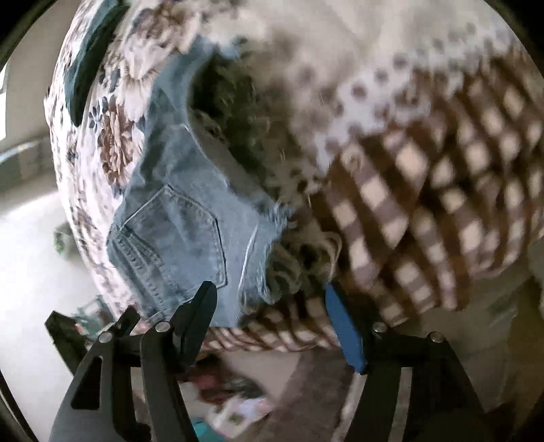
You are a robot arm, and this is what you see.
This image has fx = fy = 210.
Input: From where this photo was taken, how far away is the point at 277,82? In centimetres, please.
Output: 12.1 cm
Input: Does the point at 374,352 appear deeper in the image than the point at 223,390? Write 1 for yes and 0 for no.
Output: 0
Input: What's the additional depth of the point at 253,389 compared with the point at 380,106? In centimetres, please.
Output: 129.5 cm
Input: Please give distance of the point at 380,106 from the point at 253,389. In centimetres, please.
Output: 190.9 cm
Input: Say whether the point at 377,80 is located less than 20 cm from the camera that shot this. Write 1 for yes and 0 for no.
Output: 1
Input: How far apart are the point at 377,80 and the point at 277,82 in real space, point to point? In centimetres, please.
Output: 6.8 cm
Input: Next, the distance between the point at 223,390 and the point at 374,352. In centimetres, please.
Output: 208.8 cm
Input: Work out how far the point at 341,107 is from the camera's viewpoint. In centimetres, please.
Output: 11.2 cm
